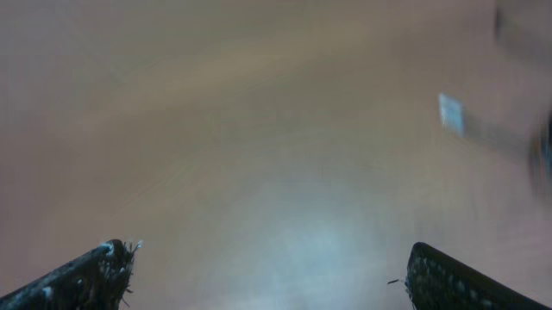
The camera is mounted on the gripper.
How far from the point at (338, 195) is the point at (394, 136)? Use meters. 0.102
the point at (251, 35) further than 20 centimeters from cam Yes
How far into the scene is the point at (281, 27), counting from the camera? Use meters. 0.467
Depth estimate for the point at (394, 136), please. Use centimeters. 33.8
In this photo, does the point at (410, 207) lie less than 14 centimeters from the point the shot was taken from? No
